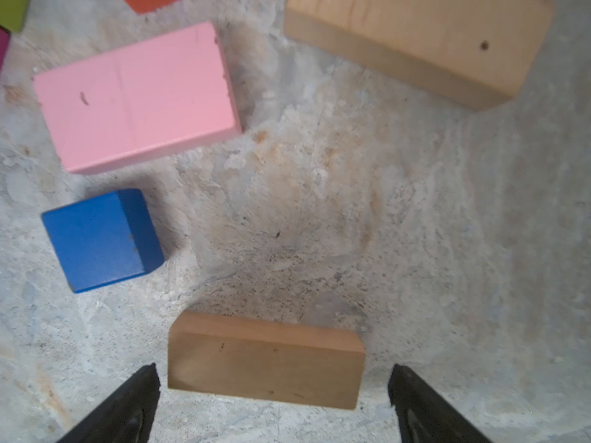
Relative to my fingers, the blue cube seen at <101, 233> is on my left.
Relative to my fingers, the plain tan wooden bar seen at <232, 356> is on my left.
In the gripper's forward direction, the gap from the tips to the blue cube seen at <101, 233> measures 1.7 cm.
